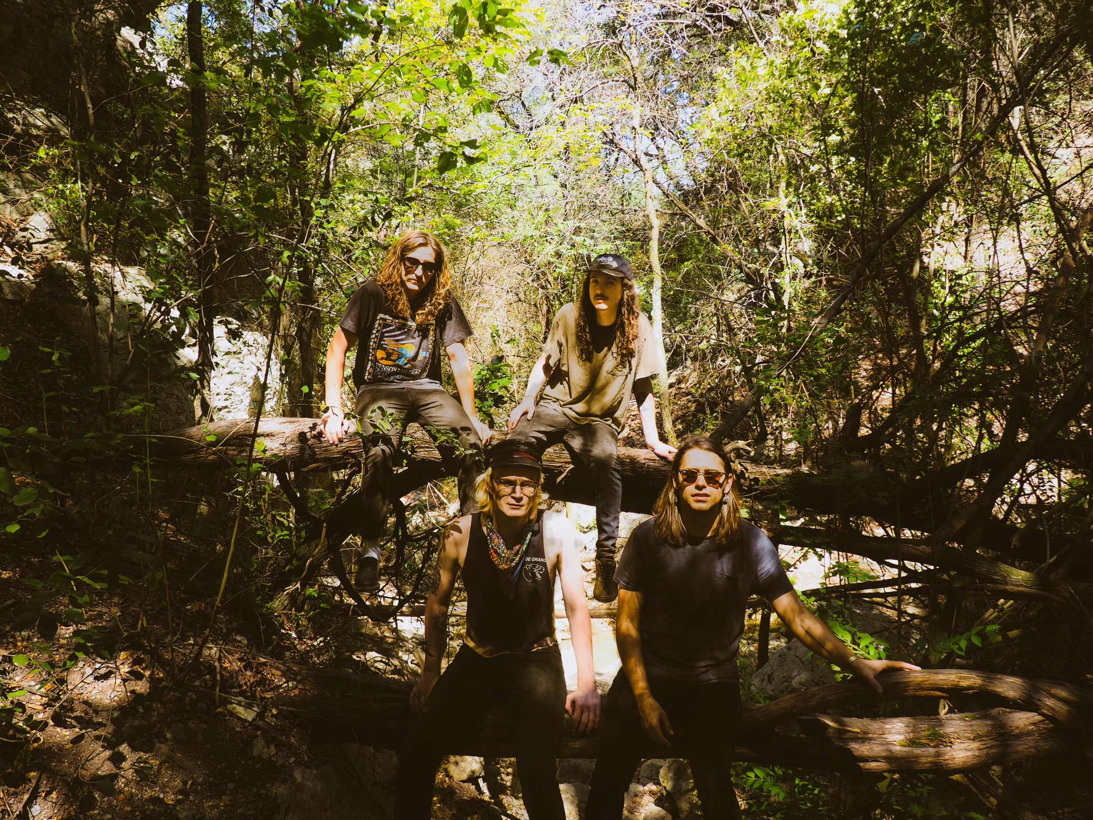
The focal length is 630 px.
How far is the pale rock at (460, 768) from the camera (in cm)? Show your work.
Opposite edges: (441, 766), (483, 766)
Physical size ≈ 32.9 cm
Apparent size = 483 - 441 = 42 px
Distance from the camera = focal length * physical size / apparent size = 630 * 32.9 / 42 = 493.5 cm
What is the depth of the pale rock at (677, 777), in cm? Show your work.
Opposite edges: (676, 758), (676, 794)
Physical size ≈ 31.2 cm
Apparent size = 794 - 758 = 36 px
Distance from the camera = focal length * physical size / apparent size = 630 * 31.2 / 36 = 546.0 cm
